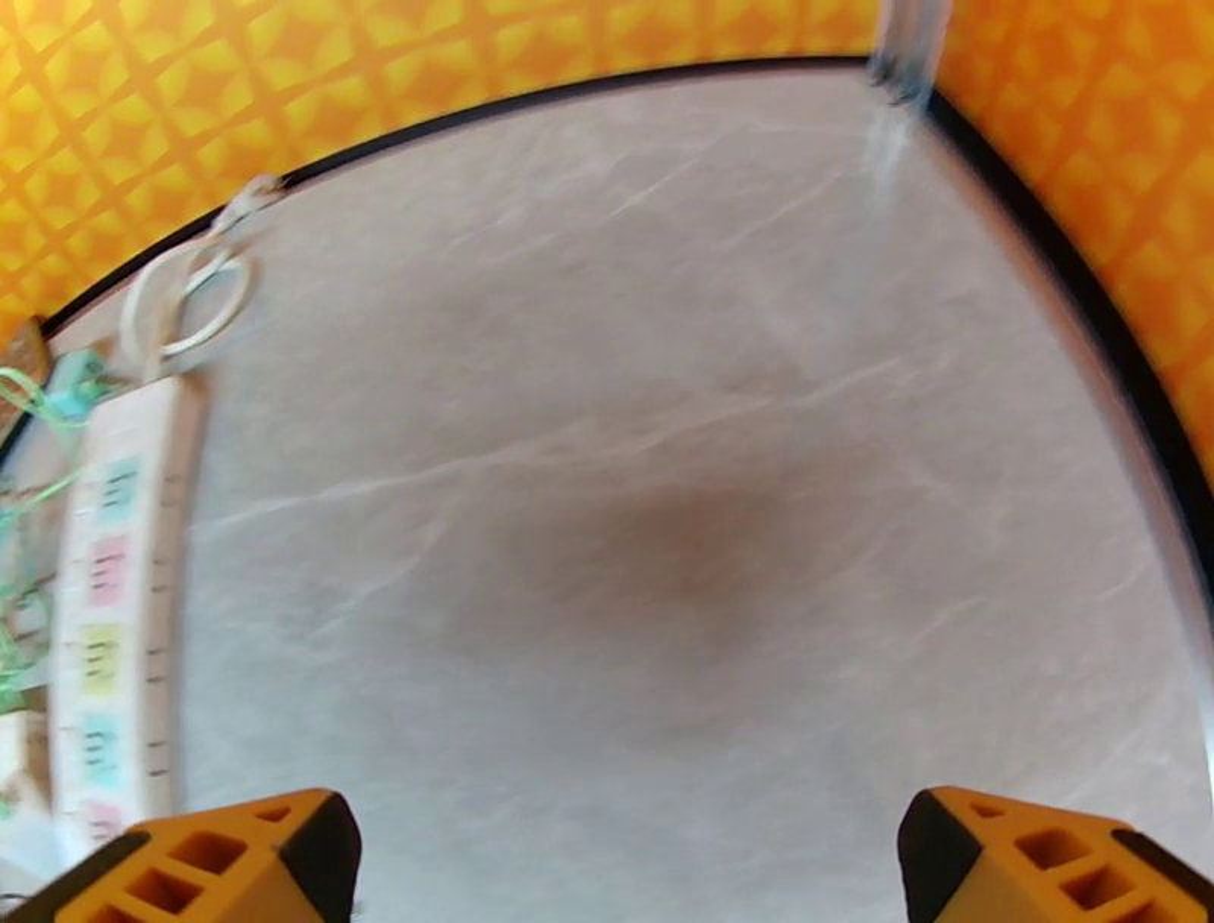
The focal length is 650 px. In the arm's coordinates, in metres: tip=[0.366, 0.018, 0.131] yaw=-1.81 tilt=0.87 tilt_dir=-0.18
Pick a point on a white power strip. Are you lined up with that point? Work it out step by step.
White power strip: at (116, 588)
Going straight down, the gripper lands at: (659, 776)
Offset right in the picture ≈ -0.243 m
Offset up in the picture ≈ 0.055 m
Picture right, in the arm's axes = (cos(yaw), sin(yaw)) = (cos(-1.81), sin(-1.81)) = (-0.237, -0.972)
Picture up, in the arm's axes = (-sin(yaw), cos(yaw)) = (0.972, -0.237)
Move = offset right × picture right + offset up × picture up = -0.243 × (-0.237, -0.972) + 0.055 × (0.972, -0.237) = (0.111, 0.223) m
Target = tip + move = (0.366, 0.018) + (0.111, 0.223) = (0.477, 0.241) m
Length of the move = √(0.111² + 0.223²) = 0.249 m
Lined up (within 0.02 m)? 0.249 ≥ 0.02, so no
